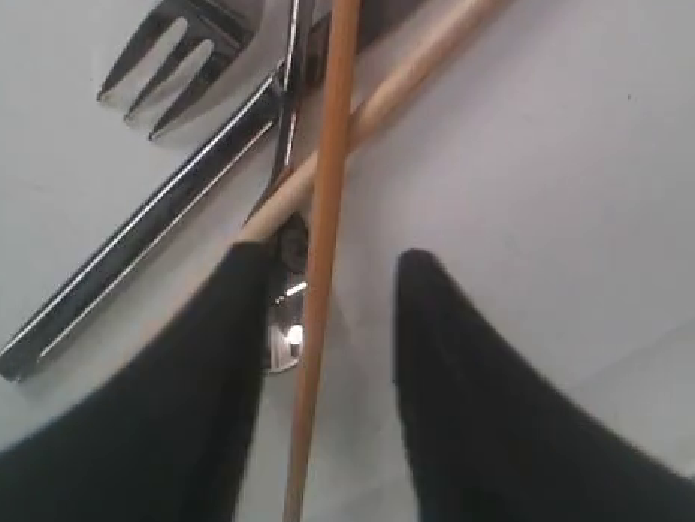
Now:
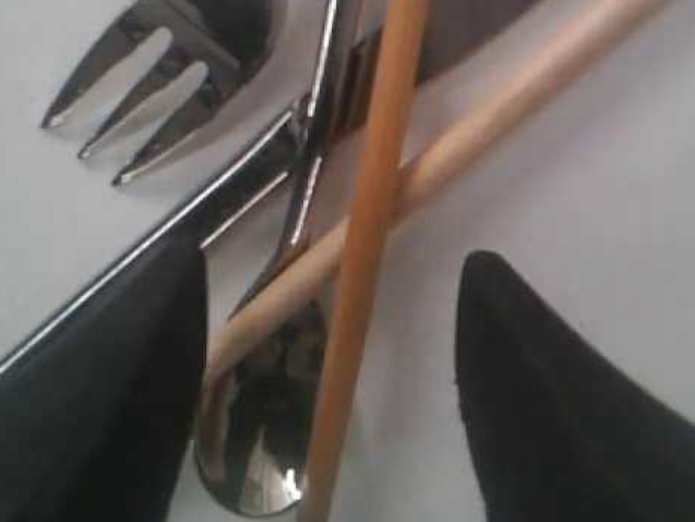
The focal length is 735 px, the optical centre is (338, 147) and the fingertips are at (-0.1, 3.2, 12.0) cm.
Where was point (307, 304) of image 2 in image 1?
[293, 214]
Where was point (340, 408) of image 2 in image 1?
[322, 302]
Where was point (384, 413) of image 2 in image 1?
[356, 298]
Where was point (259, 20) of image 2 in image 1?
[245, 9]
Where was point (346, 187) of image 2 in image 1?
[315, 127]
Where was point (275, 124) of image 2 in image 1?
[262, 86]
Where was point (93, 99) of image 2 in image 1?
[133, 76]
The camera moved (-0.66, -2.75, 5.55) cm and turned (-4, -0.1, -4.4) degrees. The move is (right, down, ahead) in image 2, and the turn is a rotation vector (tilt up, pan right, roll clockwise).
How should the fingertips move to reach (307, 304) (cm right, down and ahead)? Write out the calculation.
Match in image 1: (293, 214)
Lens distortion: small
Without the rotation = (293, 214) rotated by (4, 0.1, 4.4) degrees = (291, 159)
Parallax in y = 159 - 304 = -145 px
Pixels from centre = 159 - 147 = 12 px
Depth = (focal length · move down - pixels from centre · move ahead) / parallax = (735 · (-2.75) - 12 · 5.55) / (-145) = (-2021.25 - 66.6) / (-145) = -2087.85 / (-145) = 14.4 cm
Right of the camera = (x - centre x) · depth / focal length = (307 - 338) · 14.4 / 735 = -0.6 cm
Down from the camera = (y - centre y) · depth / focal length = (304 - 147) · 14.4 / 735 = 3.1 cm
Offset = (right, down, depth) - fingertips = (-0.6, 3.1, 14.4) - (-0.1, 3.2, 12.0) = (-0.5, -0.1, 2.4) cm
Between the fingers? no
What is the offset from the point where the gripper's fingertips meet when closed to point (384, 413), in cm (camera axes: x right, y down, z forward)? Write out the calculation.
Match in image 1: (356, 298)
Lens distortion: small
Without the rotation = (356, 298) rotated by (4, 0.1, 4.4) degrees = (348, 246)
Parallax in y = 246 - 413 = -167 px
Pixels from centre = 246 - 147 = 99 px
Depth = (focal length · move down - pixels from centre · move ahead) / parallax = (735 · (-2.75) - 99 · 5.55) / (-167) = (-2021.25 - 549.45) / (-167) = -2570.7 / (-167) = 15.4 cm
Right of the camera = (x - centre x) · depth / focal length = (384 - 338) · 15.4 / 735 = 1.0 cm
Down from the camera = (y - centre y) · depth / focal length = (413 - 147) · 15.4 / 735 = 5.6 cm
Offset = (right, down, depth) - fingertips = (1.0, 5.6, 15.4) - (-0.1, 3.2, 12.0) = (1.1, 2.4, 3.4) cm
Between the fingers? no
